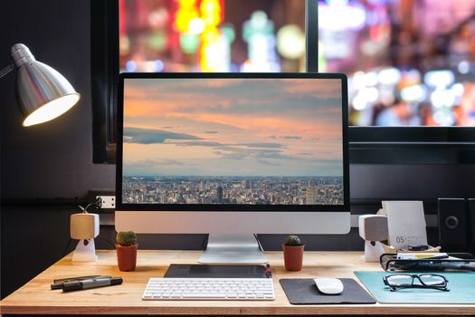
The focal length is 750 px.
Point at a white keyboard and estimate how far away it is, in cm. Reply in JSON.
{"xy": [209, 289], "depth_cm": 167.3}
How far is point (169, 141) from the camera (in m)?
1.963
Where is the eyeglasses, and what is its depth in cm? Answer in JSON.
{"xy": [411, 279], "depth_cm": 178.4}
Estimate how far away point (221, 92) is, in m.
1.976
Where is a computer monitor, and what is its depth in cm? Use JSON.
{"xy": [232, 157], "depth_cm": 195.8}
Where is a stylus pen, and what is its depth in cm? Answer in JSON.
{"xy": [91, 283], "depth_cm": 173.1}
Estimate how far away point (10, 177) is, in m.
2.236
